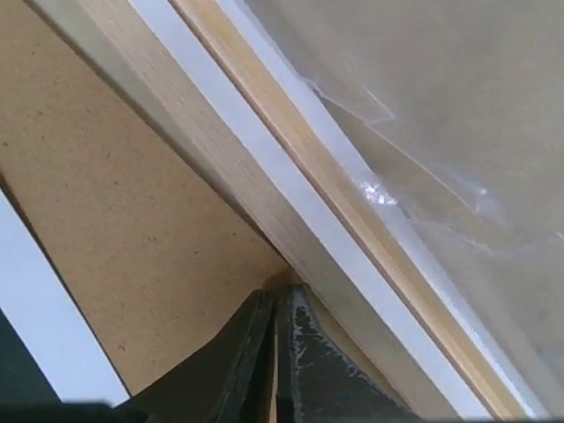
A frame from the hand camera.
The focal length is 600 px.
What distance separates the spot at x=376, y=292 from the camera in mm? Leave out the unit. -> 147
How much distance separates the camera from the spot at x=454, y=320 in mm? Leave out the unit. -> 160
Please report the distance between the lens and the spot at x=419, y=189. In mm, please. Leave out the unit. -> 149
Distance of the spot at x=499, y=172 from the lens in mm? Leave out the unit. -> 150
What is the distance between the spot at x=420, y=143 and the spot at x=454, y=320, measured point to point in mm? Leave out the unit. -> 50
